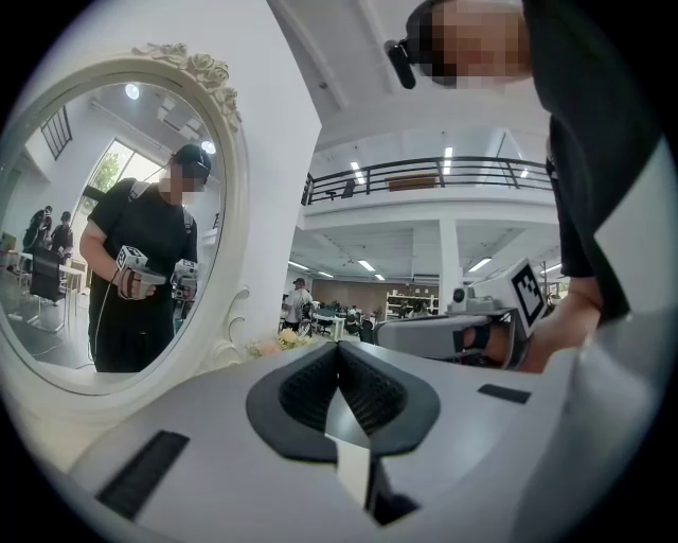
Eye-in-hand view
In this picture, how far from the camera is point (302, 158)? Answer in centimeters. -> 54.6
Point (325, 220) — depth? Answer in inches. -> 107.0
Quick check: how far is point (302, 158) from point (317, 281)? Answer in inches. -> 186.7
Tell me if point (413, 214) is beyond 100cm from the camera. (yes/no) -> Yes.
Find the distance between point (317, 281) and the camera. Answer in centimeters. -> 518.2
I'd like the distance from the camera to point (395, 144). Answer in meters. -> 3.094
